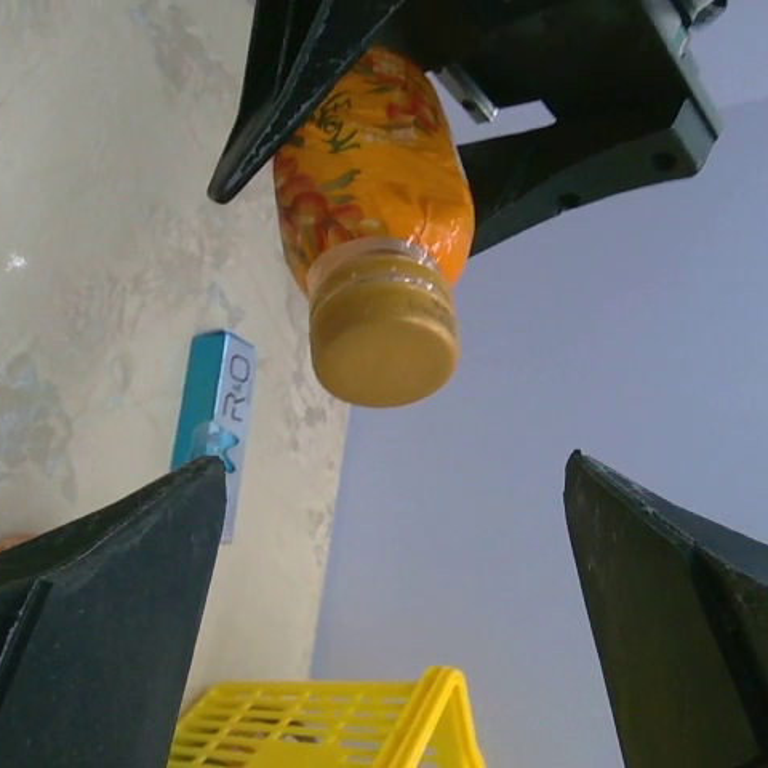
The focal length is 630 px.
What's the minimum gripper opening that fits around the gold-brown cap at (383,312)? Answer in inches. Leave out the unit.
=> 1.5
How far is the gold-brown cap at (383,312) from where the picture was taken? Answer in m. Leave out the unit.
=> 0.155
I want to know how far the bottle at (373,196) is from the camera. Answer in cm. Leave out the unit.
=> 17.1
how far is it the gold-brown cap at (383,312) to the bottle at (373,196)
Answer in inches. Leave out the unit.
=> 1.5
